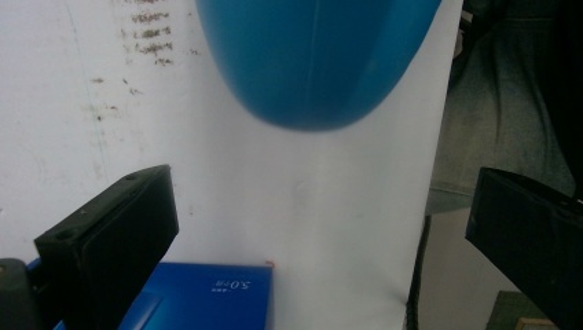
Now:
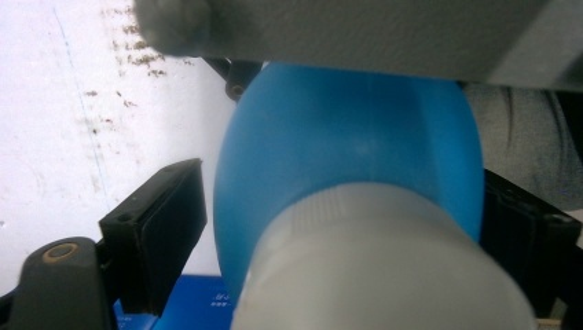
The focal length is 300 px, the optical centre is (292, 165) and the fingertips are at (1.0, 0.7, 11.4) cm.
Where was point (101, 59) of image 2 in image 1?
[108, 47]
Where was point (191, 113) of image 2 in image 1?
[196, 102]
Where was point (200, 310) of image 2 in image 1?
[199, 297]
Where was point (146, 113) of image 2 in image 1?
[151, 101]
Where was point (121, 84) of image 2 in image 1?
[128, 72]
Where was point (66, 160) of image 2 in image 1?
[69, 146]
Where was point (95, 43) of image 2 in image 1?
[104, 31]
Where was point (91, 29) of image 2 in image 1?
[100, 17]
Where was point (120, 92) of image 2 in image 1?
[126, 80]
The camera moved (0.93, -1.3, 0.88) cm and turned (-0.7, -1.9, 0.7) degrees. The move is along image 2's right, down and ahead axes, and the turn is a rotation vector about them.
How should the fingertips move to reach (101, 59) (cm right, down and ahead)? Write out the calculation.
Match in image 1: (108, 47)
Lens distortion: small
Corrected for the turn = (108, 47) rotated by (0.7, 1.9, -0.7) degrees = (119, 47)
Parallax in x = 119 − 101 = 18 px
Pixels from centre = 119 − 292 = -173 px
Depth = (focal length × move right − pixels from centre × move ahead) ÷ parallax = (300 × 0.93 − (-173) × 0.88) ÷ 18 = (279 − (-152.24)) ÷ 18 = 431.24 ÷ 18 = 24.0 cm
Right of the camera ≈ -15.5 cm
Down from the camera ≈ -8.5 cm
From the fingertips = (right, down, depth) − fingertips = (-15.5, -8.5, 24.0) − (1.0, 0.7, 11.4) = (-16.5, -9.2, 12.6) cm
Is that point where the fingertips would close? no
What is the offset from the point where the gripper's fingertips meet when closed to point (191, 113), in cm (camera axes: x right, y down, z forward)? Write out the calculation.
Match in image 1: (196, 102)
Lens distortion: small
Corrected for the turn = (196, 102) rotated by (0.7, 1.9, -0.7) degrees = (206, 100)
Parallax in x = 206 − 191 = 15 px
Pixels from centre = 206 − 292 = -86 px
Depth = (focal length × move right − pixels from centre × move ahead) ÷ parallax = (300 × 0.93 − (-86) × 0.88) ÷ 15 = (279 − (-75.68)) ÷ 15 = 354.68 ÷ 15 = 23.6 cm
Right of the camera = (x − centre x) × depth ÷ focal length = (191 − 292) × 23.6 ÷ 300 = -7.9 cm
Down from the camera = (y − centre y) × depth ÷ focal length = (113 − 165) × 23.6 ÷ 300 = -4.1 cm
From the fingertips = (right, down, depth) − fingertips = (-7.9, -4.1, 23.6) − (1.0, 0.7, 11.4) = (-8.9, -4.8, 12.2) cm
Is that point where the fingertips would close? no
